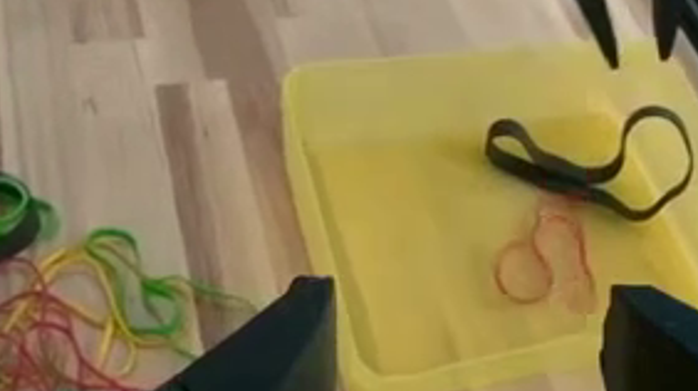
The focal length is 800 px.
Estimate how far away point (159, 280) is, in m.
0.422
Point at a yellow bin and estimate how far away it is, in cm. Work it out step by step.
Location: (414, 214)
Edge pixels: (504, 53), (571, 368)
Size in pixels = sqrt((571 - 504)^2 + (368 - 53)^2) = 322 px
Physical size ≈ 19.2 cm
Depth = focal length * physical size / size in pixels = 800 * 19.2 / 322 = 47.7 cm
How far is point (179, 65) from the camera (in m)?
0.509
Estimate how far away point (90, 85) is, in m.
0.485
